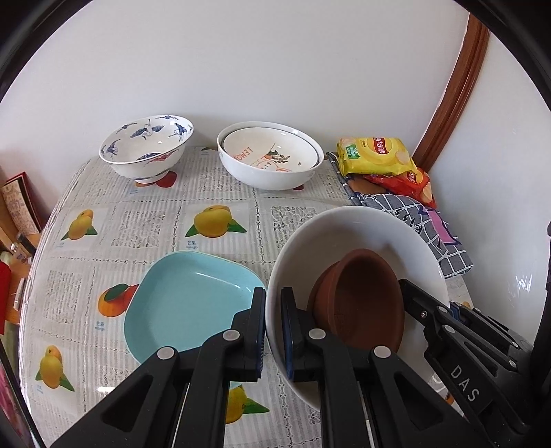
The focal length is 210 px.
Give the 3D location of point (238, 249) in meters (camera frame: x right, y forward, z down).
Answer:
(-0.047, 0.291, 0.013)

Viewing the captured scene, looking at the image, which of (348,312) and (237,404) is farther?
(237,404)

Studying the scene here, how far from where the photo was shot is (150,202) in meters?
0.308

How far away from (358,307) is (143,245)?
0.276 m

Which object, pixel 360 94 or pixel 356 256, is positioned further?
pixel 360 94

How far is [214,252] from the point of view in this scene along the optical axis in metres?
0.280

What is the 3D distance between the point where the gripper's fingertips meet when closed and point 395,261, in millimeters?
91

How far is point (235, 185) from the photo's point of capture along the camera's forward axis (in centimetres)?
36.8

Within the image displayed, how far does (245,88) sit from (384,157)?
13.02 inches

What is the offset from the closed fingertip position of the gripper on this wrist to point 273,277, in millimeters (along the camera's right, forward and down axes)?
(1, -35, -18)

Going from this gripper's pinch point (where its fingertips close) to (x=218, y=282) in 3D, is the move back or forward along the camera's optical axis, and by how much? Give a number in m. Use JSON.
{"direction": "forward", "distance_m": 0.110}

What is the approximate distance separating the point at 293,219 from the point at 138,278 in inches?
9.70

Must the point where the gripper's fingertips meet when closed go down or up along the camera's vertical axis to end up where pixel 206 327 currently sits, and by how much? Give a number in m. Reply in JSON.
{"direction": "down", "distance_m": 0.061}

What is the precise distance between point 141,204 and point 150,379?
32.5cm

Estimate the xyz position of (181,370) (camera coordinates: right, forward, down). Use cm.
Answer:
(-3.3, 6.1, 4.7)

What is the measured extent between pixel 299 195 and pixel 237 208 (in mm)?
122

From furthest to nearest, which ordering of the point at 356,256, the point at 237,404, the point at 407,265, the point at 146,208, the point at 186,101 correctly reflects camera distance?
the point at 186,101 > the point at 146,208 > the point at 237,404 > the point at 407,265 > the point at 356,256

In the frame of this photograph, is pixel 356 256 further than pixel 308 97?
No

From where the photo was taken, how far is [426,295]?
4.19 inches

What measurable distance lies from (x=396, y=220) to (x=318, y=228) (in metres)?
0.057

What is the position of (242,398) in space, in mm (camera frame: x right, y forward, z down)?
(-32, 179, 170)

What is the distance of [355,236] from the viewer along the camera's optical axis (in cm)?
13.3

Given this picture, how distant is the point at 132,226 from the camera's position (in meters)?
0.274

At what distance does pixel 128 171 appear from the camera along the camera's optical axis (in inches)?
10.46

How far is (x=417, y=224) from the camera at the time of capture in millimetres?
357

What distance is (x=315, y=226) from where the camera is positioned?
0.381 feet

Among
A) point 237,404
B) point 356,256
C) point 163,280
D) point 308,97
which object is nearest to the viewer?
point 356,256
